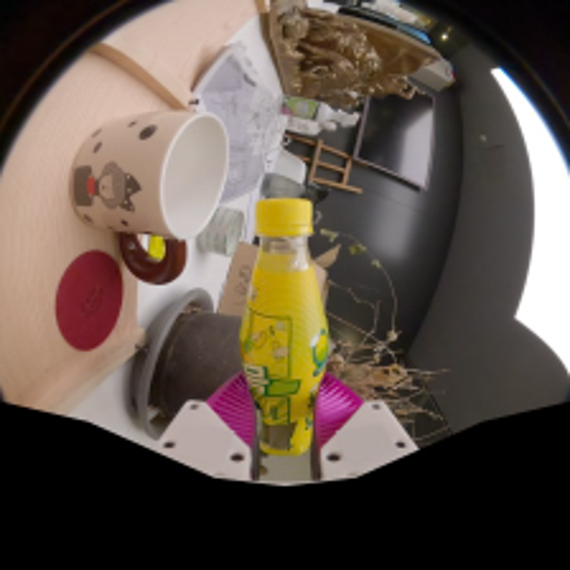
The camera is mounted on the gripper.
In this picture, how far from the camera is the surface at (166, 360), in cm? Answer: about 24.9 cm
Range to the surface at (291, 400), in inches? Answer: about 4.5 in
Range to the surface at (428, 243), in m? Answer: about 2.199 m
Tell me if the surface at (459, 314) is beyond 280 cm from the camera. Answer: no
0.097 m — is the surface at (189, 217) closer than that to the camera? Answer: no
